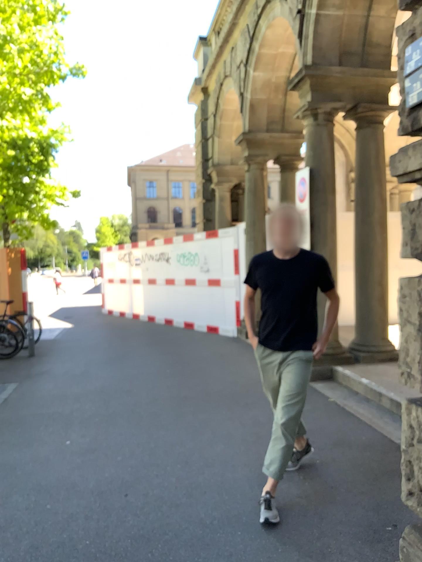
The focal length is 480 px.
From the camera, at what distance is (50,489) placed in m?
3.18

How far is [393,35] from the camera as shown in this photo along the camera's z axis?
73.8 inches

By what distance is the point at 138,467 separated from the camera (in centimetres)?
345

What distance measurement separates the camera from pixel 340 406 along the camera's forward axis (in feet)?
15.1

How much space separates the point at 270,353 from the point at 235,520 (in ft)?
3.18

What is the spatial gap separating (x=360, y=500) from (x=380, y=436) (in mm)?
1106

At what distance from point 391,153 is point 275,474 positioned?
1.84 m

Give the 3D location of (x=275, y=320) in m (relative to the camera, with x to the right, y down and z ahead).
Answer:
(0.39, 0.25, 2.93)

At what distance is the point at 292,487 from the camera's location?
9.92ft

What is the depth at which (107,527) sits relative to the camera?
269cm

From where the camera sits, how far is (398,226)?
1951 millimetres

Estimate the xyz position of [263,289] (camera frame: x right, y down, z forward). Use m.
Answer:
(0.32, 0.07, 2.97)

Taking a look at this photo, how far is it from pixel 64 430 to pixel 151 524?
189 centimetres

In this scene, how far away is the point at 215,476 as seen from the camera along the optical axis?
10.7 ft

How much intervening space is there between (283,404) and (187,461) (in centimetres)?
112

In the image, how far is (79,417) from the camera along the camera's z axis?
4.66m

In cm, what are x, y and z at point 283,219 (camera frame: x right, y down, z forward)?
(43, -36, 283)
